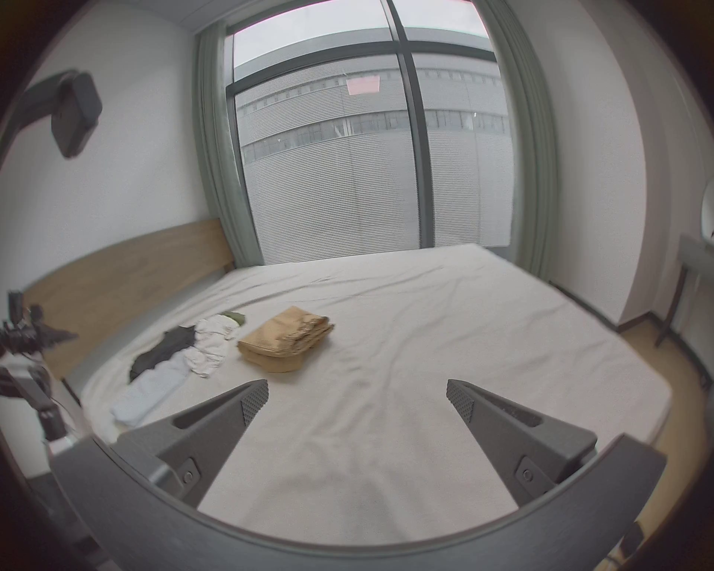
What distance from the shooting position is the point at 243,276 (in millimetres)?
1265

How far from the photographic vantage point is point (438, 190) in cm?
120.7

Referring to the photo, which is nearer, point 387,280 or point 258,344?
point 258,344

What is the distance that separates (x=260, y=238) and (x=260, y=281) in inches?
24.35

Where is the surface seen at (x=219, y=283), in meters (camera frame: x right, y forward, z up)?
(-0.978, 1.201, 0.029)

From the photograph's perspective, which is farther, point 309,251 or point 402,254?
point 309,251

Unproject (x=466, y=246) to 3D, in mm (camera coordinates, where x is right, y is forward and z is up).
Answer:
(778, 1233, 285)

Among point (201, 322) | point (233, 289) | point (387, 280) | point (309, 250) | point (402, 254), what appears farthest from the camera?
point (309, 250)

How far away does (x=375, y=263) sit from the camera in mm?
1131

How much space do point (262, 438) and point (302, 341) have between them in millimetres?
235

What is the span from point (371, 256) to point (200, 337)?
3.409 feet

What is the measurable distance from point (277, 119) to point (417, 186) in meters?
1.20

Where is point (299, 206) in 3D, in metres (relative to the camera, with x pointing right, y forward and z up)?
(-0.447, 1.411, 0.630)

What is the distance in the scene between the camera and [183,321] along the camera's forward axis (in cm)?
73.7

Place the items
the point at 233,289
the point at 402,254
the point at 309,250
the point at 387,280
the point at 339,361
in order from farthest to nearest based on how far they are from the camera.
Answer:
the point at 309,250 → the point at 402,254 → the point at 233,289 → the point at 387,280 → the point at 339,361

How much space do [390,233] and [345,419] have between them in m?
1.34

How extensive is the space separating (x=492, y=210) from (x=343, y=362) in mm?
1496

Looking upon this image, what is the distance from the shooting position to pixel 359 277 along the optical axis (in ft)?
3.14

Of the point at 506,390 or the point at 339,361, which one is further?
the point at 339,361

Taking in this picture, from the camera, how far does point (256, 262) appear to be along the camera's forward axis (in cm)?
149.7

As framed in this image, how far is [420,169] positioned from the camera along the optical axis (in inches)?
46.03

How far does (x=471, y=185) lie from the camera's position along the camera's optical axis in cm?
115.8

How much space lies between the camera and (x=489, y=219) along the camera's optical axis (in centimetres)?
123.0
